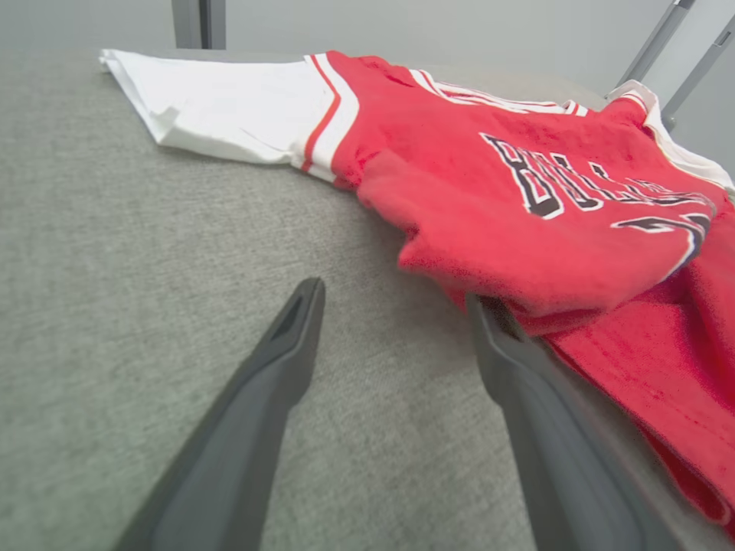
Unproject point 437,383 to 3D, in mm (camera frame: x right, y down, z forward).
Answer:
(22, 33, 114)

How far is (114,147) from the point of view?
0.485ft

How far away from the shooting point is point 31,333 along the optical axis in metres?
0.099

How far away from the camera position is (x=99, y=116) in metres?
0.158

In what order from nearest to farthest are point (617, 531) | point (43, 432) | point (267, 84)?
point (617, 531) < point (43, 432) < point (267, 84)

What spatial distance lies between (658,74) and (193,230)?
1153 mm

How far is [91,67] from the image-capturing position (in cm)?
18.1

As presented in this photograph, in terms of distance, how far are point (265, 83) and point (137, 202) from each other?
0.096 meters

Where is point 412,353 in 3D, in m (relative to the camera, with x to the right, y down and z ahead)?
(0.014, 0.025, 0.119)

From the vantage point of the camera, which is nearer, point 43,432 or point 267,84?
point 43,432

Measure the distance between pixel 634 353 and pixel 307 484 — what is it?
12.0cm

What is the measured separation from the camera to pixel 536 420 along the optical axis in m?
0.064

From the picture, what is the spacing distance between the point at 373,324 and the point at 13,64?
0.201 m

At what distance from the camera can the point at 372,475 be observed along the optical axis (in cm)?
9.5

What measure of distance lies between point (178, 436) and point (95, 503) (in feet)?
0.061

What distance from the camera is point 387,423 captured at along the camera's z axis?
10.4 centimetres

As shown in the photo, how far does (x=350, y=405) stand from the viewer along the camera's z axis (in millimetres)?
105

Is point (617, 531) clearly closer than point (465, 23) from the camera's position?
Yes

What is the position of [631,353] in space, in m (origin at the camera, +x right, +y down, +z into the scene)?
(0.097, 0.029, 0.128)

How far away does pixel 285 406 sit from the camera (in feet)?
0.261

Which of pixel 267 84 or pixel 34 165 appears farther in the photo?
pixel 267 84

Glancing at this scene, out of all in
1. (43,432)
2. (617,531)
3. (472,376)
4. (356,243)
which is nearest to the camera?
(617,531)

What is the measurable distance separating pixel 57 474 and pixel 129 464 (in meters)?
0.013
